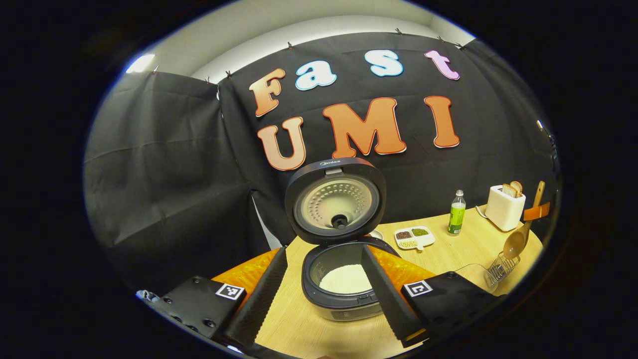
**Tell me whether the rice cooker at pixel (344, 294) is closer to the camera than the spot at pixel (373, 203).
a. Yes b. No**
a.

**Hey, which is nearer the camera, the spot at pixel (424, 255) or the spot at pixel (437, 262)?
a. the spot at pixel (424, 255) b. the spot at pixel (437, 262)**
b.

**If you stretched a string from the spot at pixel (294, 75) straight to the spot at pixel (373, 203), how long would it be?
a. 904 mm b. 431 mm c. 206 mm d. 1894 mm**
a.

